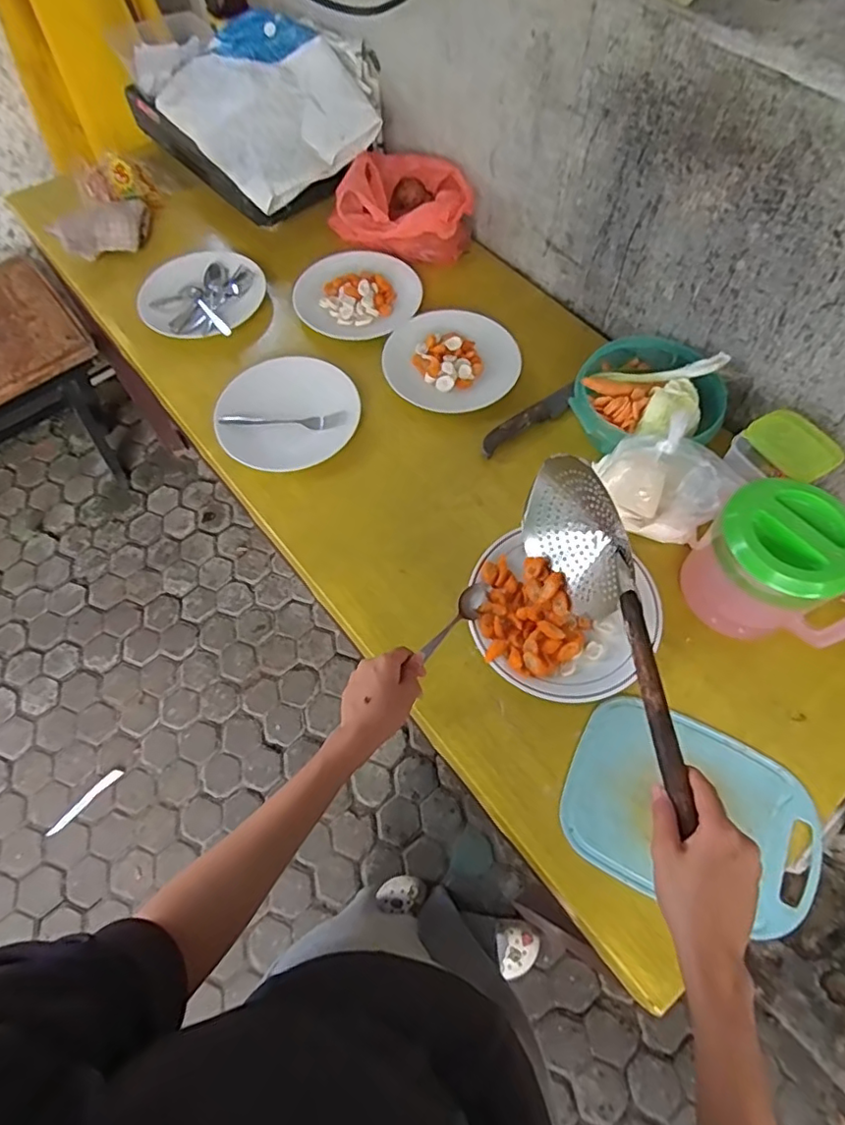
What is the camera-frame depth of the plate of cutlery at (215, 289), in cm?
95.8
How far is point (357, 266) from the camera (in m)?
0.94
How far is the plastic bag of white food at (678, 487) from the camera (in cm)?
70.9
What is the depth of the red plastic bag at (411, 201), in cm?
99.5
